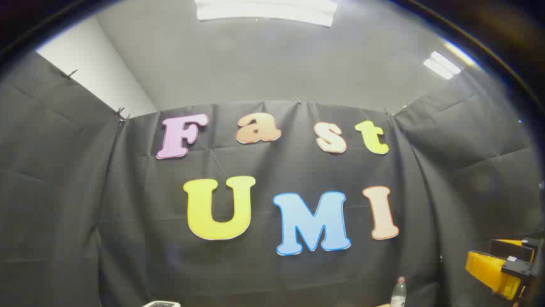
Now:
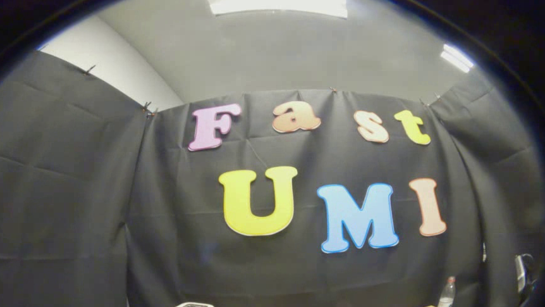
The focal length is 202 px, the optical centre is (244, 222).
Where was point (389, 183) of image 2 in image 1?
[342, 191]
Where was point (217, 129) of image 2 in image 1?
[184, 139]
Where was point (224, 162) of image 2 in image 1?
[189, 170]
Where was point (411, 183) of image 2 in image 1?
[365, 191]
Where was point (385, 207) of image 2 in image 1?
[337, 214]
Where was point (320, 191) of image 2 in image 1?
[276, 199]
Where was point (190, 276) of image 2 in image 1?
[157, 277]
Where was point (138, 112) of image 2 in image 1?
[111, 118]
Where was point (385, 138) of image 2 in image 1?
[342, 148]
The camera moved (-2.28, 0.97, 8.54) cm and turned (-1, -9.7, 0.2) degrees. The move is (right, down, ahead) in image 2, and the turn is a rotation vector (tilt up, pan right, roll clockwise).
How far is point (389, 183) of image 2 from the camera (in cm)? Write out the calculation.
In image 1: (342, 191)
Lens distortion: too large to triangulate
Depth ~ 77.5 cm
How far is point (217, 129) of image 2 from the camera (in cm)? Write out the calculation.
In image 1: (184, 139)
Lens distortion: too large to triangulate
Depth ~ 99.9 cm
